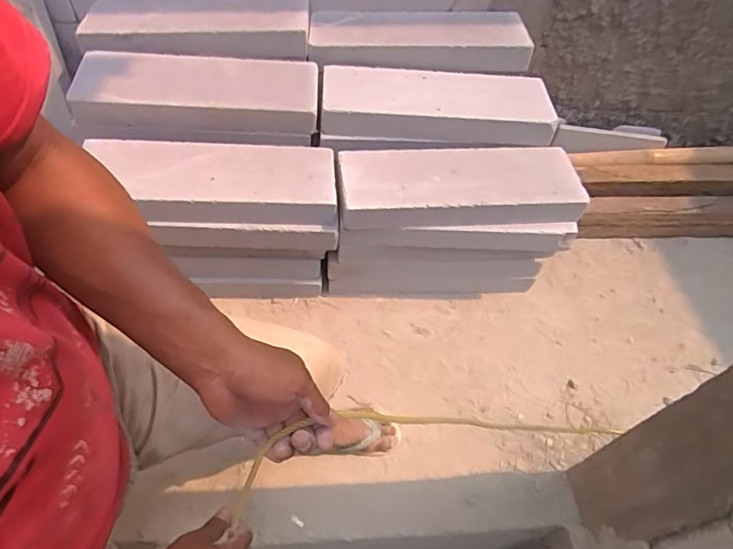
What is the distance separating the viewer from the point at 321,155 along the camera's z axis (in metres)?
1.232

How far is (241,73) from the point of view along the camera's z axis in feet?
4.058

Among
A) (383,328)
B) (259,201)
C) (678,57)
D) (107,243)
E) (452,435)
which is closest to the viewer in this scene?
(107,243)

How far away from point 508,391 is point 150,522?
898 millimetres

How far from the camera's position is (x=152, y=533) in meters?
1.028

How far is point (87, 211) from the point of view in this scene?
1.274ft

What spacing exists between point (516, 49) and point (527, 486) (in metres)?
1.107

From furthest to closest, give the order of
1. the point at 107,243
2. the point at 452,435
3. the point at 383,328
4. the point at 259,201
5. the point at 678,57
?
the point at 678,57 → the point at 383,328 → the point at 452,435 → the point at 259,201 → the point at 107,243

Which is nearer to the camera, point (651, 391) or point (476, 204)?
point (476, 204)

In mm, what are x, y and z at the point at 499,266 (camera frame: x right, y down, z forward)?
(356, -23, 1359)

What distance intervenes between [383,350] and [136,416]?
84.1 centimetres

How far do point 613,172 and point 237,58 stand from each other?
4.040ft

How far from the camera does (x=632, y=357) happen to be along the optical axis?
141.9 cm

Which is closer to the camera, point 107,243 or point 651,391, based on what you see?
point 107,243

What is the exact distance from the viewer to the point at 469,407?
50.09 inches

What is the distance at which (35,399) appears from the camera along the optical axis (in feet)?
1.062

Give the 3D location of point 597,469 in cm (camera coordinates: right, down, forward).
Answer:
(47.0, 39.9, 104.5)

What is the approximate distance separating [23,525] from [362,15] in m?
1.438

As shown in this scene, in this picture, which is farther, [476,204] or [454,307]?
[454,307]

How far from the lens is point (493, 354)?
4.506ft

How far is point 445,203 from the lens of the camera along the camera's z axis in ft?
3.841

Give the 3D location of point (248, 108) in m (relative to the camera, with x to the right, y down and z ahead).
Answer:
(-0.294, -0.410, 1.203)

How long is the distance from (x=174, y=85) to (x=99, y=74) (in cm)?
18.5
